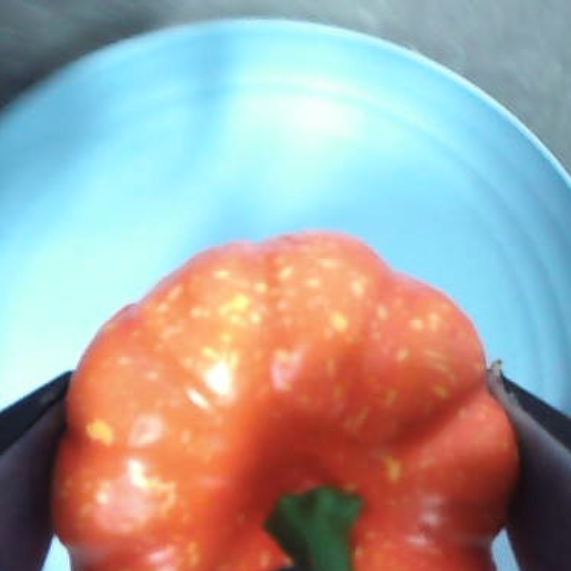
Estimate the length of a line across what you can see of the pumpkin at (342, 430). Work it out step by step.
Physical size ~ 6.6 cm
Edge pixels: (70, 430), (510, 430)
Apparent size = 510 - 70 = 440 px
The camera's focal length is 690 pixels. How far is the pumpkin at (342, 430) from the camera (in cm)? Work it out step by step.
Depth = focal length * physical size / apparent size = 690 * 6.6 / 440 = 10.3 cm
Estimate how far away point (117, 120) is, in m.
0.204
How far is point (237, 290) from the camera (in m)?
0.101
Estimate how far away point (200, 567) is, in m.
0.092
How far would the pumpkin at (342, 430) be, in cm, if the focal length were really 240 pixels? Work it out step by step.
Depth = focal length * physical size / apparent size = 240 * 6.6 / 440 = 3.6 cm
